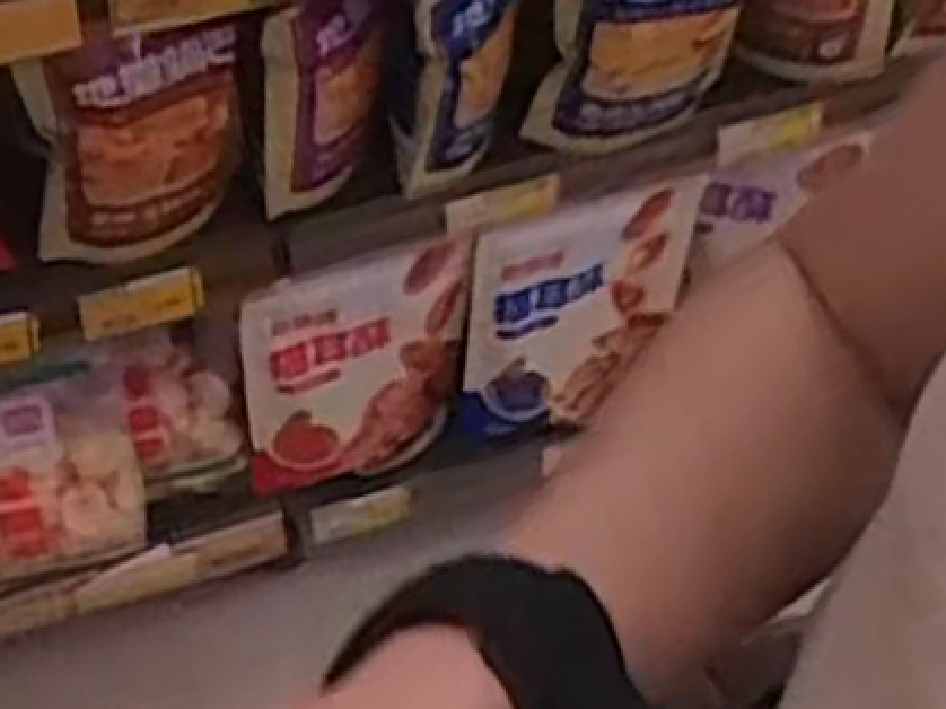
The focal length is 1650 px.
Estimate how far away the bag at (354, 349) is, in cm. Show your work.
Edges: (465, 236), (260, 488)
Real span ≈ 25.2 cm
Apparent span = √((465 − 260)² + (488 − 236)²) = 325 px
Distance from the camera = focal length × real span ÷ apparent span = 1650 × 25.2 ÷ 325 = 127.9 cm
